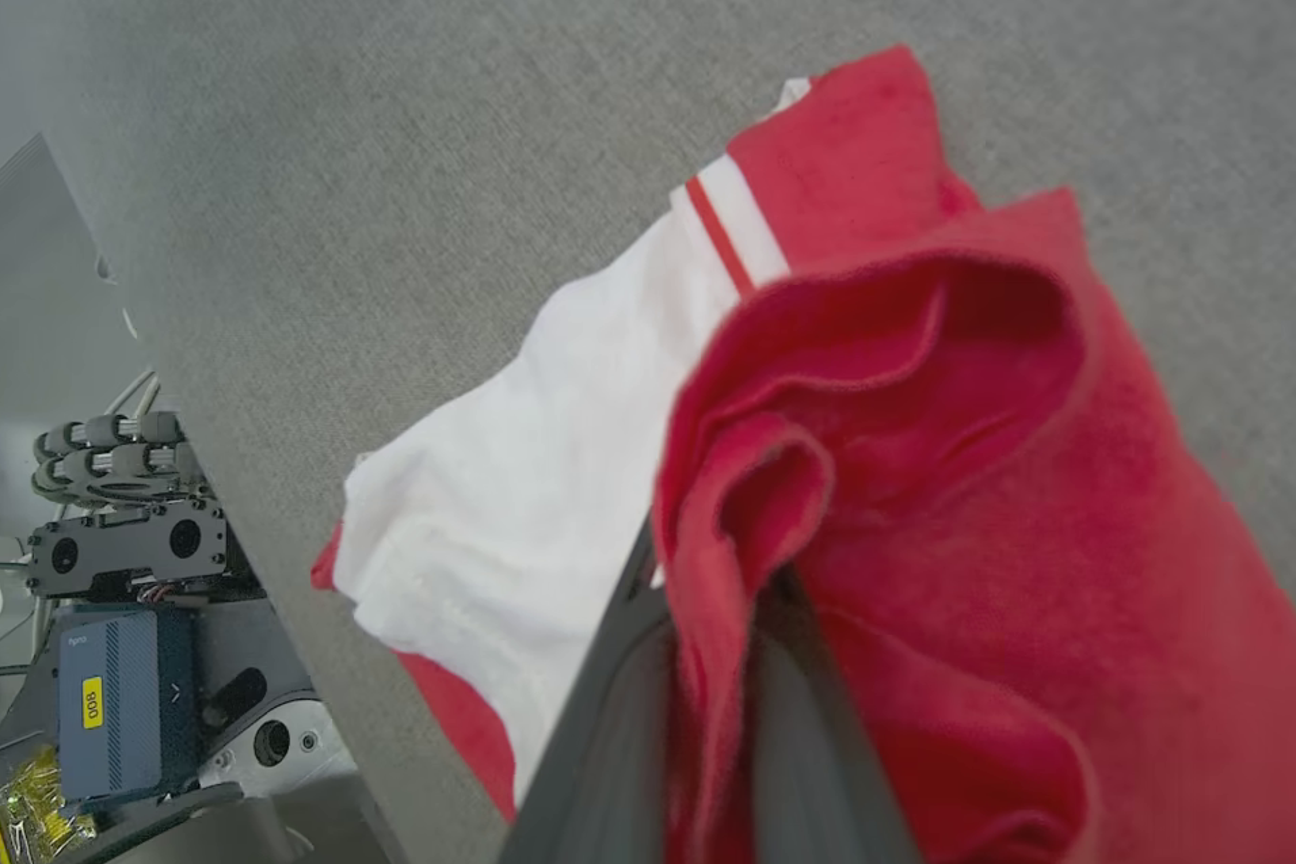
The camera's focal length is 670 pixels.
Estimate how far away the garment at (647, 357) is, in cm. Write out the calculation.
Real size ~ 17.8 cm
Edges: (409, 672), (879, 53)
Apparent size = sqrt((879 - 409)**2 + (672 - 53)**2) = 777 px
Distance from the camera = focal length * real size / apparent size = 670 * 17.8 / 777 = 15.3 cm
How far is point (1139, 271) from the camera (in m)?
0.136
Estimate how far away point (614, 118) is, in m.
0.171
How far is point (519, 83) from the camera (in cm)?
18.1
